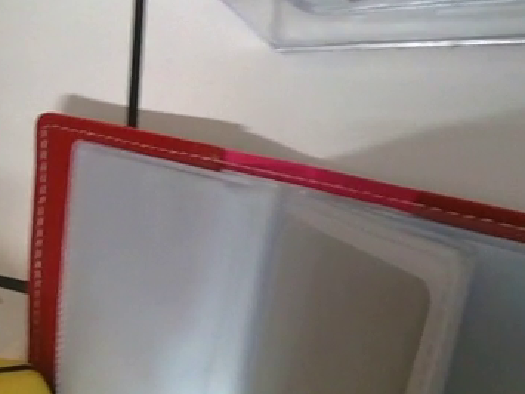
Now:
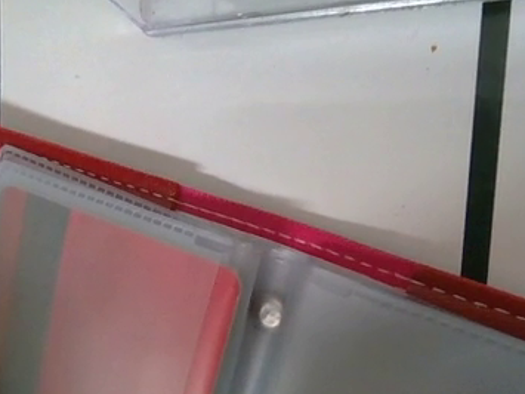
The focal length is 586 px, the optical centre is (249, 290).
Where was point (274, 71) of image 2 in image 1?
[385, 93]
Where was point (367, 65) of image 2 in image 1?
[470, 94]
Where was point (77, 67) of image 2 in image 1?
[210, 76]
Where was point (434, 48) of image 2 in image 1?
out of view
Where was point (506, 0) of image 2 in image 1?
out of view
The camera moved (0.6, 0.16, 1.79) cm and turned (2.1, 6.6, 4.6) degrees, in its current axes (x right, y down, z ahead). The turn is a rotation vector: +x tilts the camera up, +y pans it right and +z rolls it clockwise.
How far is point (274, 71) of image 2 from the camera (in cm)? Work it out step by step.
Match in image 1: (385, 93)
Lens distortion: small
Corrected for the turn = (385, 93) rotated by (-2.1, -6.6, -4.6) degrees = (300, 113)
Parallax in y = 113 - 71 = 42 px
Pixels from centre = 113 - 290 = -177 px
Depth = (focal length · move down - pixels from centre · move ahead) / parallax = (586 · 0.16 - (-177) · 1.79) / 42 = (93.76 - (-316.83)) / 42 = 410.59 / 42 = 9.8 cm
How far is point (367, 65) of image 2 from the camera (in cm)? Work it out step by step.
Match in image 1: (470, 94)
Lens distortion: small
Corrected for the turn = (470, 94) rotated by (-2.1, -6.6, -4.6) degrees = (379, 110)
Parallax in y = 110 - 65 = 45 px
Pixels from centre = 110 - 290 = -180 px
Depth = (focal length · move down - pixels from centre · move ahead) / parallax = (586 · 0.16 - (-180) · 1.79) / 45 = (93.76 - (-322.2)) / 45 = 415.96 / 45 = 9.2 cm
